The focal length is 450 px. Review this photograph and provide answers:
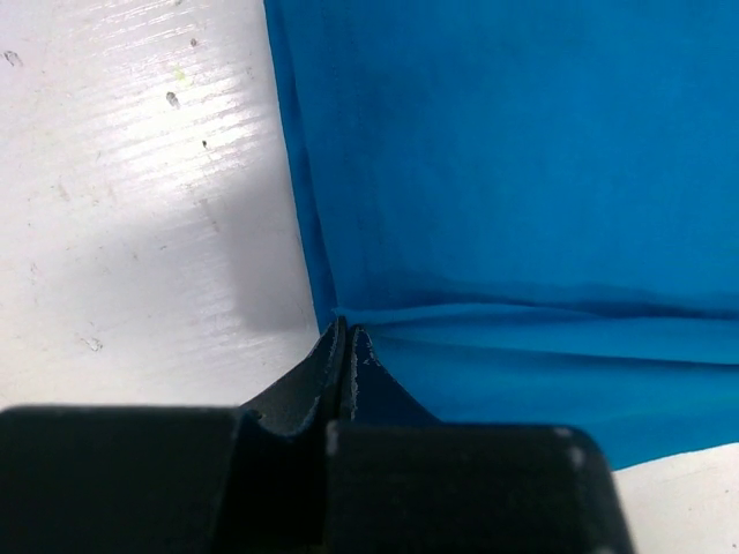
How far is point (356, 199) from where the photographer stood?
15.1 centimetres

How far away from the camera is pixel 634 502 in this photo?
241 mm

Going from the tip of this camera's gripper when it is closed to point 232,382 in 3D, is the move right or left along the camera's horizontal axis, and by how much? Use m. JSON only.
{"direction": "left", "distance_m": 0.045}

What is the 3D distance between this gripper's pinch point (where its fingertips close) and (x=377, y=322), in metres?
0.02

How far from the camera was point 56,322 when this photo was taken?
0.15m

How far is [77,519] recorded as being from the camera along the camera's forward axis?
0.096ft

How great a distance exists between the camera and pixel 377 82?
0.14 meters

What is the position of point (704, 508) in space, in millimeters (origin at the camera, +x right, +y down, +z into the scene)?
(190, 129, 252)

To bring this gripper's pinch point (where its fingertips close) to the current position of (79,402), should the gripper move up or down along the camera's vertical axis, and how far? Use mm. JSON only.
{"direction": "down", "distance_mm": 27}

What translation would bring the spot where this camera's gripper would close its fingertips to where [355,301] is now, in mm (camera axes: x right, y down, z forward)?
(1, -10, 17)

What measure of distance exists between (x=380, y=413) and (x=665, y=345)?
0.17 m

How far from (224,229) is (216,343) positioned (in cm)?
4.3

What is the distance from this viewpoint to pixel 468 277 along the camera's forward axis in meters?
0.17

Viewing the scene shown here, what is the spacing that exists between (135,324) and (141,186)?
0.05 metres

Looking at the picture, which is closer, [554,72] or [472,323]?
[554,72]

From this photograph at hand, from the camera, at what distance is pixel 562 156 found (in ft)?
0.52

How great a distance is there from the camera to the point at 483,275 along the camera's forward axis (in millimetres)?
171

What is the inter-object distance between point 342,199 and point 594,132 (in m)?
0.09

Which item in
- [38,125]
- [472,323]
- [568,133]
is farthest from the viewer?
[472,323]

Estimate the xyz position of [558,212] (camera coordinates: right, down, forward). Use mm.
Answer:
(70, -25, 166)

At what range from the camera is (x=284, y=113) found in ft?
0.46

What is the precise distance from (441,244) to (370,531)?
14.0 cm

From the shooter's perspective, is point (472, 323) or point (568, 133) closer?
point (568, 133)

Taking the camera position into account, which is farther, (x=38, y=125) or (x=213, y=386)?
(x=213, y=386)

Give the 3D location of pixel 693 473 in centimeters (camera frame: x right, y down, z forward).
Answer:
(17.5, 10.4, 24.0)

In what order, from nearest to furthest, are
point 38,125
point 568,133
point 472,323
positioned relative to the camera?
point 38,125 < point 568,133 < point 472,323

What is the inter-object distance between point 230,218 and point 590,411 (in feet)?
0.57
